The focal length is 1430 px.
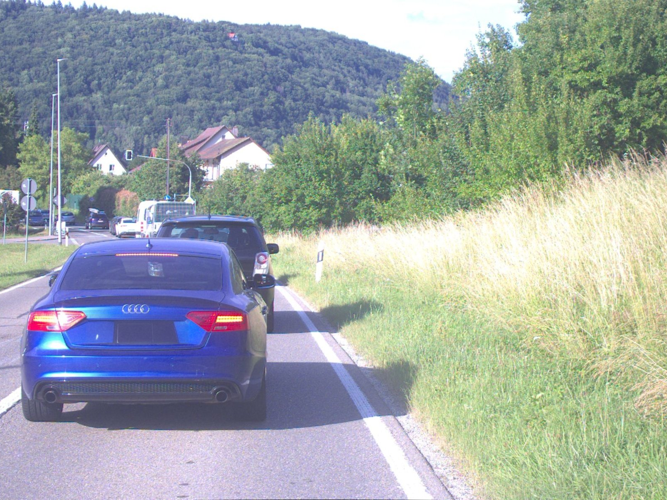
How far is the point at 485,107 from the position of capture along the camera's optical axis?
3948 cm

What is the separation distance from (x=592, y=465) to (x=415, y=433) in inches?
115

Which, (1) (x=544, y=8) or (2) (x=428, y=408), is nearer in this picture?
(2) (x=428, y=408)

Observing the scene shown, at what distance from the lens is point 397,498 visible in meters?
8.05

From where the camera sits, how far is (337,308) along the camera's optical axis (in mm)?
24078

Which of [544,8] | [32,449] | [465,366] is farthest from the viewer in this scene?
[544,8]

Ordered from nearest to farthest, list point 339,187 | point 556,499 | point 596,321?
point 556,499
point 596,321
point 339,187

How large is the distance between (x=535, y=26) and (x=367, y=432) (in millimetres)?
36964

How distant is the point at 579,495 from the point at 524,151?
87.9 feet

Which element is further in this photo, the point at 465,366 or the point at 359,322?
the point at 359,322

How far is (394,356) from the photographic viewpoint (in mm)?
15155

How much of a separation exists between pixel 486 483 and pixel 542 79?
3339 cm

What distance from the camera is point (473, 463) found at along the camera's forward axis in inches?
348

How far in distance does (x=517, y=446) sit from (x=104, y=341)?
2.81m

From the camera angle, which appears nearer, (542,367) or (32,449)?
(32,449)

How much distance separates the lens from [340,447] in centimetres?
975

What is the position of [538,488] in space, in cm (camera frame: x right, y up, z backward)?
(107, -124, -748)

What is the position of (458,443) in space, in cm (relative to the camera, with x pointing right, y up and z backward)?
(85, -131, -973)

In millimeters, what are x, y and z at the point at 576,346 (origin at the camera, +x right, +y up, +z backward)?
(2444, -959, -14404)

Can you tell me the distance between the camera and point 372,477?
28.4 feet

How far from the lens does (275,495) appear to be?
7.97 metres

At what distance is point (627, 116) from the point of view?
4086 centimetres

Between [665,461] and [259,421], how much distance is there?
362 cm
